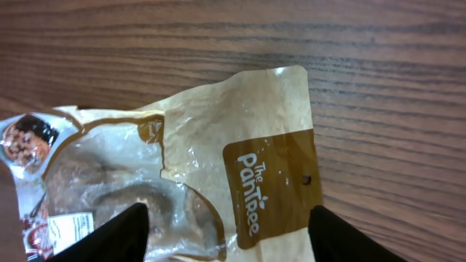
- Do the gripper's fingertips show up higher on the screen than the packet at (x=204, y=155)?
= no
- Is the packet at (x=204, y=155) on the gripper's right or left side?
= left
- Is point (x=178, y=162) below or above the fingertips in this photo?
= above
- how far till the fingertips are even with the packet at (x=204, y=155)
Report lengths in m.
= 0.066
